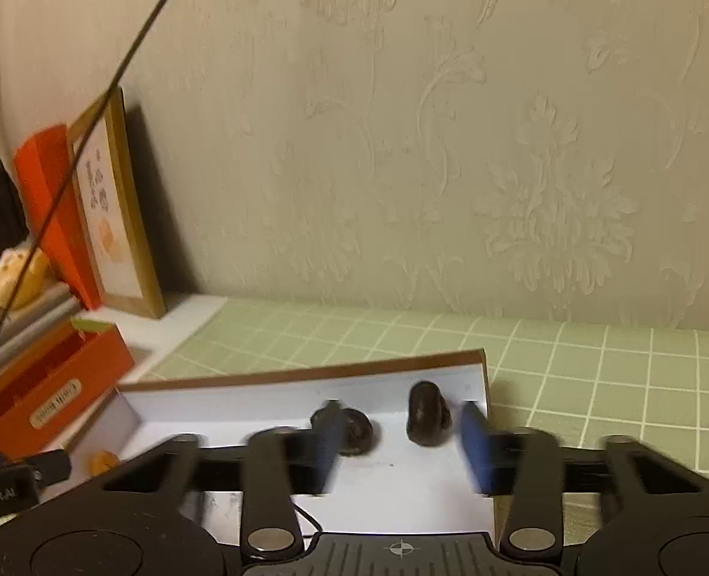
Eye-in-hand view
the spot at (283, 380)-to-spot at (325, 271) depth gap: 18 centimetres
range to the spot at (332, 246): 46 centimetres
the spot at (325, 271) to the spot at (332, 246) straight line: 3 centimetres
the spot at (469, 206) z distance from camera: 36 centimetres
